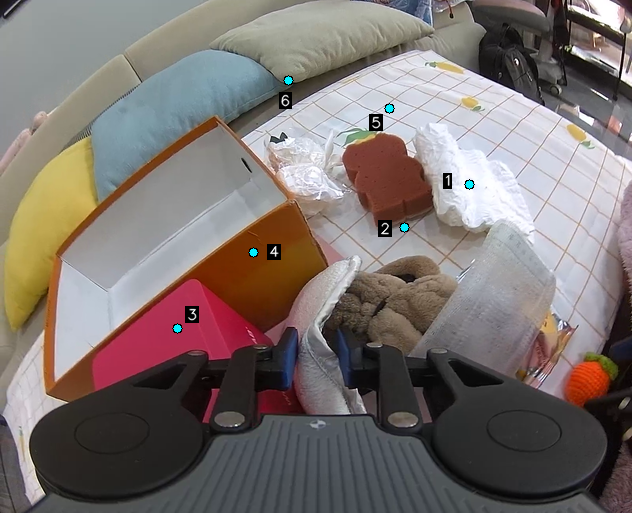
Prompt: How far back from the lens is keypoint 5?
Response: 421 millimeters

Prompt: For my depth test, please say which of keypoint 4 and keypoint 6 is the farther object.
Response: keypoint 6

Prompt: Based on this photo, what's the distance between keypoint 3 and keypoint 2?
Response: 236 millimeters

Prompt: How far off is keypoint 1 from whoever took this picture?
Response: 263 millimeters

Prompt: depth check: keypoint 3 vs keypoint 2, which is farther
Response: keypoint 2

